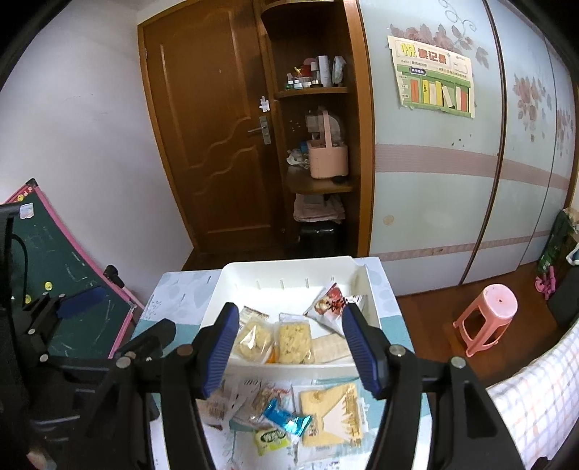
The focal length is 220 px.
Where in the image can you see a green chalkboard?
[54, 260]

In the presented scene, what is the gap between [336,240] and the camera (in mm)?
1240

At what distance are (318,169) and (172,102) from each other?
1.127 meters

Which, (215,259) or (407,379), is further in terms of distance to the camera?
(215,259)

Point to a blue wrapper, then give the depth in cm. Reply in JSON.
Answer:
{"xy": [286, 421], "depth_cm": 24.9}

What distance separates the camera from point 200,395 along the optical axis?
0.061m

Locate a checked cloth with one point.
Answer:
[536,405]

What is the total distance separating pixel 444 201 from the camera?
0.832m

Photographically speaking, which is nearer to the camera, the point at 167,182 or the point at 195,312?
the point at 195,312

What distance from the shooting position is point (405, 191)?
82.3 centimetres

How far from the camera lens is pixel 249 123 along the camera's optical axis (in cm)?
122.1

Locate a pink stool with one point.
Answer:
(489, 315)

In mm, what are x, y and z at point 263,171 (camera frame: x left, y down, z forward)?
(177, -520, 1424)

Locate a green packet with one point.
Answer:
[271, 439]

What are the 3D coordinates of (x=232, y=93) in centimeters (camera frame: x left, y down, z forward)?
(36.1, -97.0, 109.2)

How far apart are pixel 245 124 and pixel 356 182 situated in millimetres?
851

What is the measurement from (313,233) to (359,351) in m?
1.138

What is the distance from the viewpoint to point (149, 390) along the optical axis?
2.44 inches

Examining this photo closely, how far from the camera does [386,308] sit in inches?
17.34

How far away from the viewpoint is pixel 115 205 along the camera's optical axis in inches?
36.14

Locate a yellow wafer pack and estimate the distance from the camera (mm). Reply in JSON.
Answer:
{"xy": [333, 412], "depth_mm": 266}

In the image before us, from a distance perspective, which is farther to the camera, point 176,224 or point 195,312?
point 176,224

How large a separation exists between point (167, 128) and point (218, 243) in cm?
101.3
